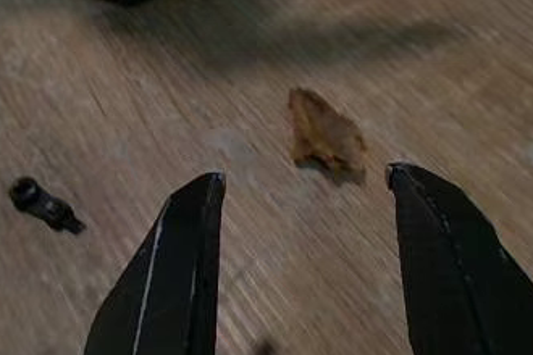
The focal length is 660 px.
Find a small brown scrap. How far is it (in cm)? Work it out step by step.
Location: (325, 129)
Endpoints: (293, 135), (362, 135)
Size in the image = 362 - 293 = 69 px
Real size ≈ 1.9 cm
Depth = focal length * real size / size in the image = 660 * 1.9 / 69 = 18.2 cm
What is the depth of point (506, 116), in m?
0.182
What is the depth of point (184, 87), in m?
0.193
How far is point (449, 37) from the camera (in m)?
0.206
